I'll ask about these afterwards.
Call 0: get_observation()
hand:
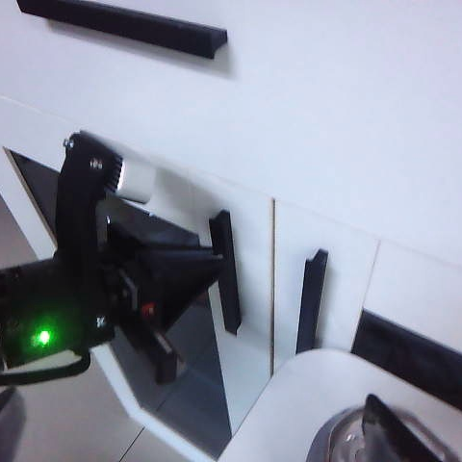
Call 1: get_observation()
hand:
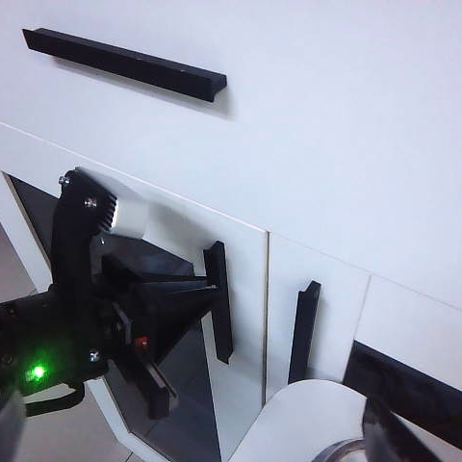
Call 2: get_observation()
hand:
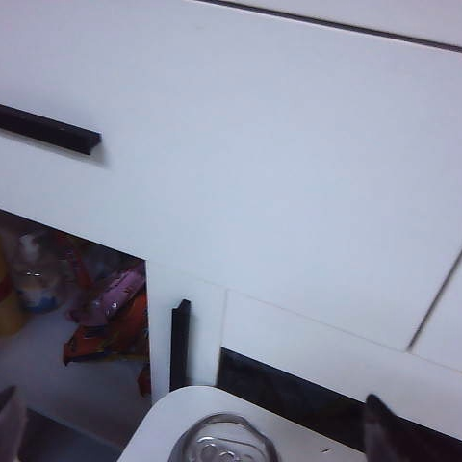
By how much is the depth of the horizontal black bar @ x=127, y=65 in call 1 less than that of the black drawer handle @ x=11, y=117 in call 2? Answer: 38 mm
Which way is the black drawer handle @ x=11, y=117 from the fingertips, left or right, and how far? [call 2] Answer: 137 mm to the left
